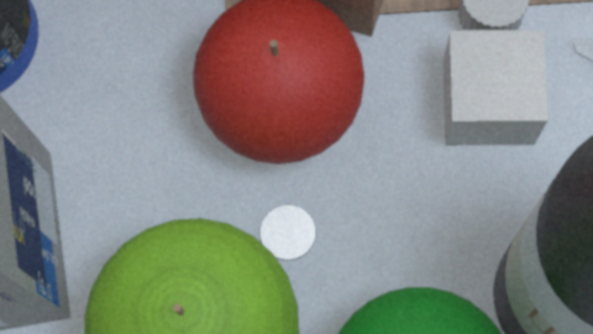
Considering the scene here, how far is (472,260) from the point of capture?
1.645ft

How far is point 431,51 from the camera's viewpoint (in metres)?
0.522

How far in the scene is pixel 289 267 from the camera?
19.81 inches

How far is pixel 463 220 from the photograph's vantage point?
0.505 metres

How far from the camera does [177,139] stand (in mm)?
517

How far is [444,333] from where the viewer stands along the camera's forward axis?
0.432m

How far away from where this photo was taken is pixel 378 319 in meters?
0.441

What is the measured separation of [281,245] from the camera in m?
0.503
